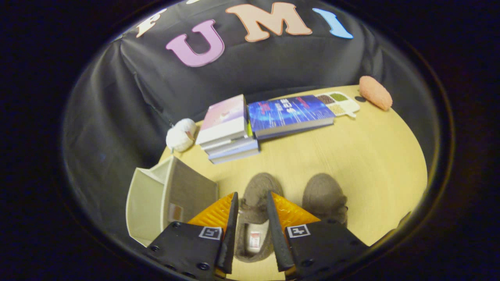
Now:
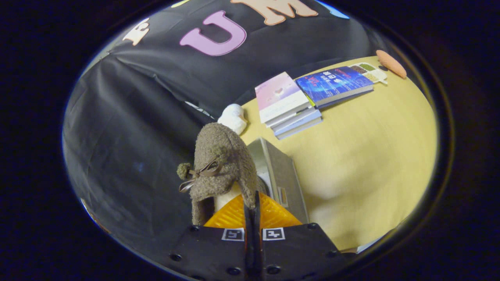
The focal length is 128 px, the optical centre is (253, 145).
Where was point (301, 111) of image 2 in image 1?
[236, 139]
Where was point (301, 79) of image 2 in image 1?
[254, 104]
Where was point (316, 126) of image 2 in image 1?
[251, 157]
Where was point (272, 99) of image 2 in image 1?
[215, 122]
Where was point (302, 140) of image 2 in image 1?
[233, 168]
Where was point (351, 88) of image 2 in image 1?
[302, 120]
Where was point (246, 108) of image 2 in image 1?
[199, 125]
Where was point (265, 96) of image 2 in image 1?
[212, 117]
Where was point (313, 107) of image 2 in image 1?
[250, 136]
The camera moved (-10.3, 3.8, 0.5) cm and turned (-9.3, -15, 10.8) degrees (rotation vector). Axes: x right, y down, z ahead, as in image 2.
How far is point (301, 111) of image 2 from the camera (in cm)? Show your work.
Same point in image 1: (236, 139)
Lens distortion: too large to triangulate
Depth ≈ 34.2 cm
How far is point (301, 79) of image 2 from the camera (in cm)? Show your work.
Same point in image 1: (254, 104)
Lens distortion: too large to triangulate
Depth ≈ 40.7 cm
